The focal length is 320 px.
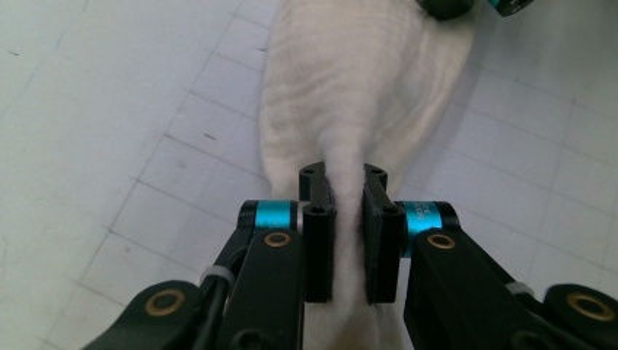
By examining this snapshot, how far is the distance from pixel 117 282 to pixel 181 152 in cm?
5.1

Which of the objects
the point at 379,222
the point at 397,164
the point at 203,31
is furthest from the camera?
the point at 203,31

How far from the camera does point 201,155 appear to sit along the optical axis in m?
0.121

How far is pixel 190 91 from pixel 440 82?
0.094m

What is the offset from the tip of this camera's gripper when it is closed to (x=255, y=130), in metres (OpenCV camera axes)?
(-0.030, -0.025, 0.010)

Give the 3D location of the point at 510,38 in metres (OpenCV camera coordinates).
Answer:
(0.088, -0.059, 0.137)

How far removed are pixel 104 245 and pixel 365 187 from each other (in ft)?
0.310

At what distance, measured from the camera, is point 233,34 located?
13.3cm

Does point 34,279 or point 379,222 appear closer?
point 379,222

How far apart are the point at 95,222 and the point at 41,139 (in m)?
0.040

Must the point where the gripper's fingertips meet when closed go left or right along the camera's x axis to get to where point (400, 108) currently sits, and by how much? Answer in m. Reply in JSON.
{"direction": "right", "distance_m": 0.020}

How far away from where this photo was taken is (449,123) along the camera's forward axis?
0.416ft

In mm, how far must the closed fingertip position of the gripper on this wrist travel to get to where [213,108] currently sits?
59

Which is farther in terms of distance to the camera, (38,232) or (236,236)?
(38,232)

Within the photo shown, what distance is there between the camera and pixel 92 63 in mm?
128

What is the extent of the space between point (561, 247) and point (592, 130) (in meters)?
0.051

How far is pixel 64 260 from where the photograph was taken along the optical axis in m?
0.110

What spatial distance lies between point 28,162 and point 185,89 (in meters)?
0.064

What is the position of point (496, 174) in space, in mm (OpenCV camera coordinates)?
(73, 0, 123)

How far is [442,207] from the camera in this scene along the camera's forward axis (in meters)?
0.077

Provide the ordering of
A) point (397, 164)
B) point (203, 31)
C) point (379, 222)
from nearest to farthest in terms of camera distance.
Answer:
point (379, 222)
point (397, 164)
point (203, 31)

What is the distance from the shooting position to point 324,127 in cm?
9.6

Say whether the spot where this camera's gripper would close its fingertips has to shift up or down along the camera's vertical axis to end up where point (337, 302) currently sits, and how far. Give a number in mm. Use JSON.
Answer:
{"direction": "down", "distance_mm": 25}

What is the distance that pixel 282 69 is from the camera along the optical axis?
10.8 centimetres

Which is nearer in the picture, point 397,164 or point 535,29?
point 397,164

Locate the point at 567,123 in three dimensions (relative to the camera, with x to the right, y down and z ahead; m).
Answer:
(0.106, -0.021, 0.129)

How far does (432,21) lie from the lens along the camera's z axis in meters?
0.111
